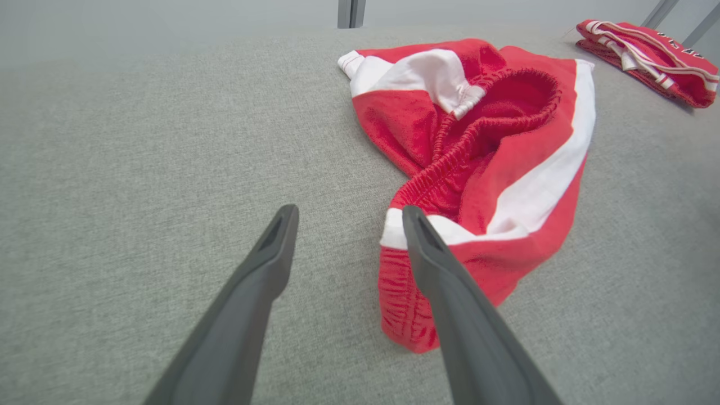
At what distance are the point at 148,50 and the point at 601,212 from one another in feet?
1.44

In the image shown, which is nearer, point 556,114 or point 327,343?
point 327,343

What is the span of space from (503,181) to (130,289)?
203 millimetres

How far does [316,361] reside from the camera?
0.426 ft

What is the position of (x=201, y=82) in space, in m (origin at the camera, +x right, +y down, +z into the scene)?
(-0.142, -0.101, 0.247)

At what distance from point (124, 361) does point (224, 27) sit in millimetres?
622

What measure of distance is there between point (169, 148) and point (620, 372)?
311mm

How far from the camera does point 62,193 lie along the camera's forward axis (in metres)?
0.17

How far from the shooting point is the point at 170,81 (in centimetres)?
24.8

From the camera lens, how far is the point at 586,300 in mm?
162

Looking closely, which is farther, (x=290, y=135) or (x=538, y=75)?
(x=290, y=135)

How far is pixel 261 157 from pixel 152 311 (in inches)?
4.30

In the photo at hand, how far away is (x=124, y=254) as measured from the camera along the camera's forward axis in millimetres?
147

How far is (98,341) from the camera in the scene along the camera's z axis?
0.404ft

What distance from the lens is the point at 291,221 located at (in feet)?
0.30

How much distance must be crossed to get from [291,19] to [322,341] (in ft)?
2.10

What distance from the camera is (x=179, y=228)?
0.16 m

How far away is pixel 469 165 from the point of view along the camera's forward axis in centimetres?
15.8

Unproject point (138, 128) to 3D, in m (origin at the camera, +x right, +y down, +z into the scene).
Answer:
(-0.167, -0.050, 0.205)

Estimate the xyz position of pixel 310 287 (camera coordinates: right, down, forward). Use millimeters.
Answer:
(-25, 50, 147)

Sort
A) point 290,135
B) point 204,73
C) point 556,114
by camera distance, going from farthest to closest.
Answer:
1. point 204,73
2. point 290,135
3. point 556,114

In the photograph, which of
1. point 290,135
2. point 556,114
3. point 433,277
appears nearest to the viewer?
point 433,277

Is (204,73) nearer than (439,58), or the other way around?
(439,58)
